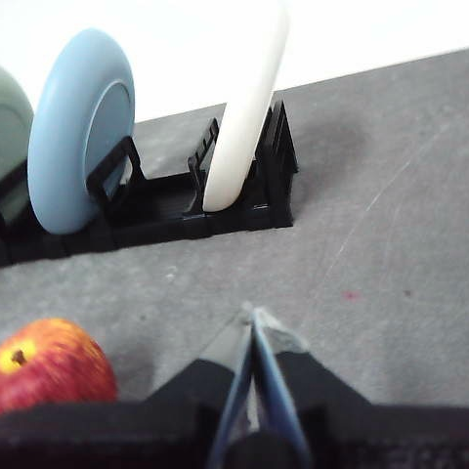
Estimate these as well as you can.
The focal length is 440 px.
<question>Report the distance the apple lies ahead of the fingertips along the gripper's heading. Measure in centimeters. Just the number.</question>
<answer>7.9</answer>
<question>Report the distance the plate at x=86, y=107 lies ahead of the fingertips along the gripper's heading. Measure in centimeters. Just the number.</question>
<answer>26.0</answer>
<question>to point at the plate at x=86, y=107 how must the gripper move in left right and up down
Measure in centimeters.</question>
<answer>left by 13.6, up by 3.7</answer>
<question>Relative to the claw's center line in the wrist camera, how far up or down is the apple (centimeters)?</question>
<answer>down by 7.6</answer>
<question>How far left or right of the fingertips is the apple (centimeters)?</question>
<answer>left by 10.8</answer>
